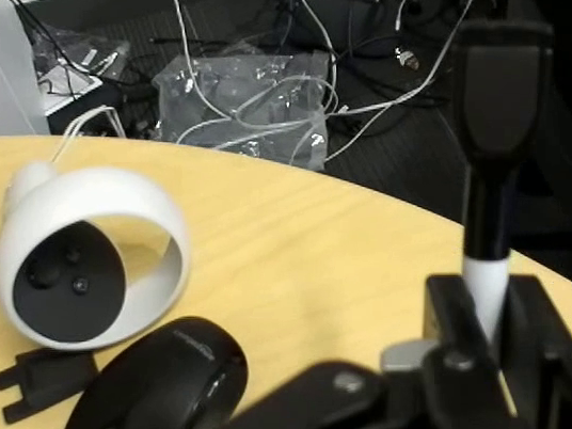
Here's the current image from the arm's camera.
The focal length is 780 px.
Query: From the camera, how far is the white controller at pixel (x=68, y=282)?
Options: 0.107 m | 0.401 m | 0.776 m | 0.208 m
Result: 0.401 m
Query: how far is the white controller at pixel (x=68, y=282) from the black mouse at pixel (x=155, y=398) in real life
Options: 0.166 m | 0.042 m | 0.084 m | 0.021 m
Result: 0.084 m
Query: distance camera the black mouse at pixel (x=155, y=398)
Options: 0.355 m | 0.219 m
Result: 0.355 m
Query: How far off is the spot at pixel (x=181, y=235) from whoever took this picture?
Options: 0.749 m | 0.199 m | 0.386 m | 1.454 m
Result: 0.386 m
